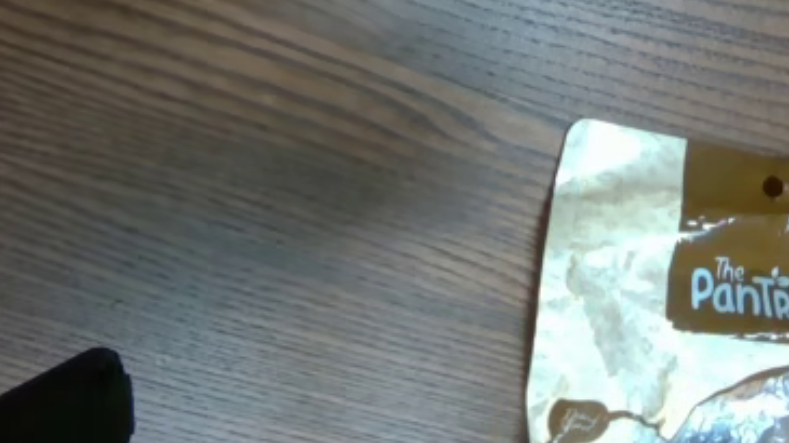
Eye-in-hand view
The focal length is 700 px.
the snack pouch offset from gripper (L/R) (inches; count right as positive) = 3.6
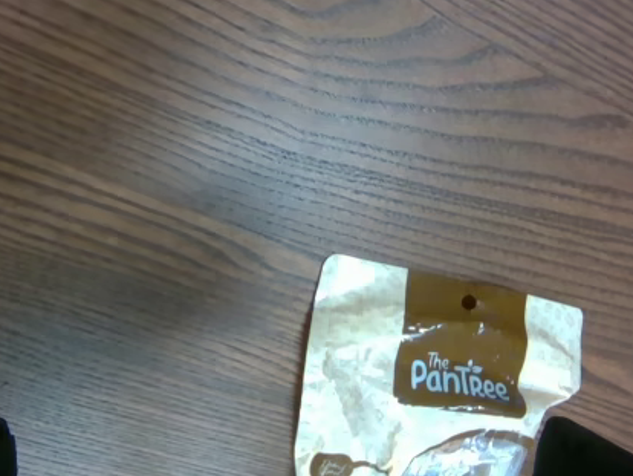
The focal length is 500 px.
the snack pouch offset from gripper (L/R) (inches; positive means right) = 3.6
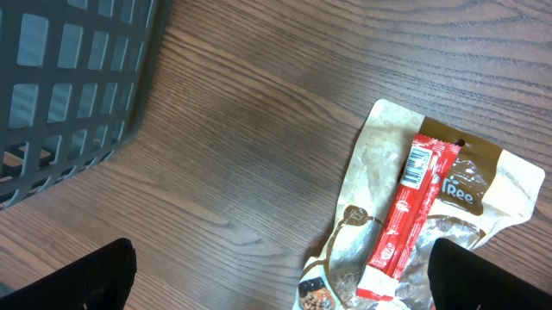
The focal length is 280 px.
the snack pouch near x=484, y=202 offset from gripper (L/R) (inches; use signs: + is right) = 6.8
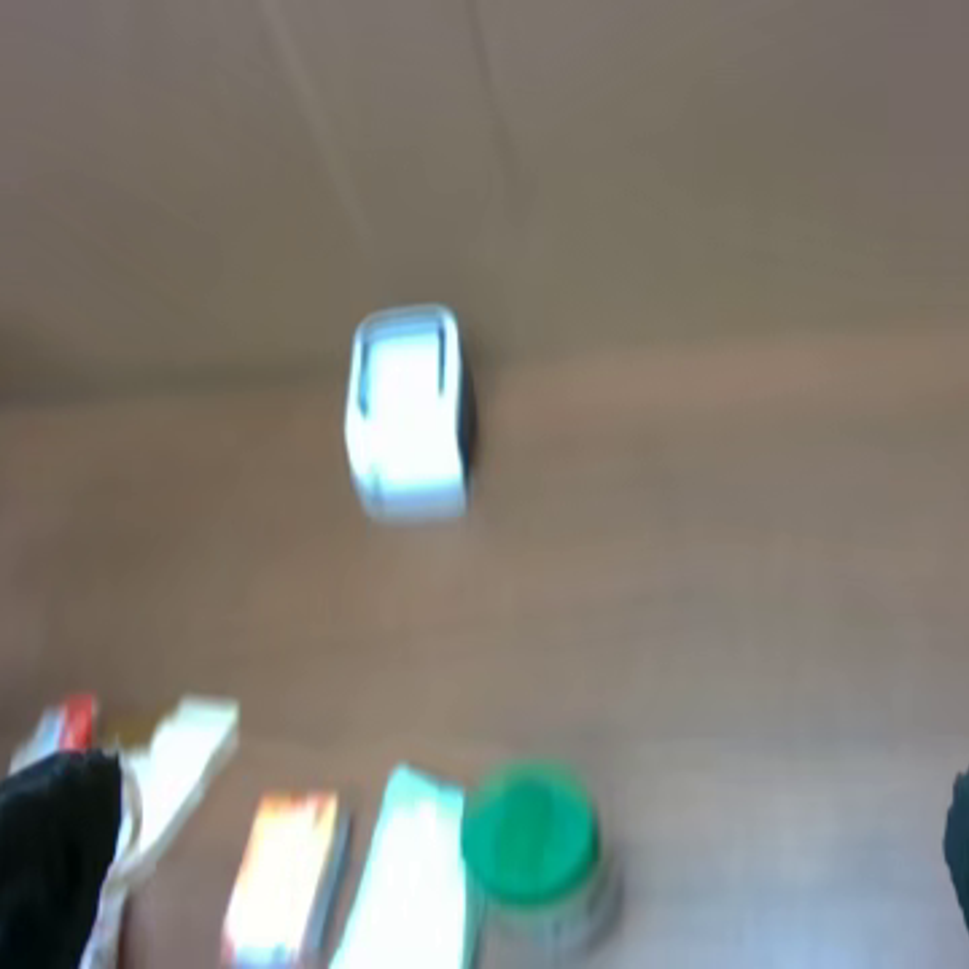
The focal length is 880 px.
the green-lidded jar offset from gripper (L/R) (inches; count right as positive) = -0.1
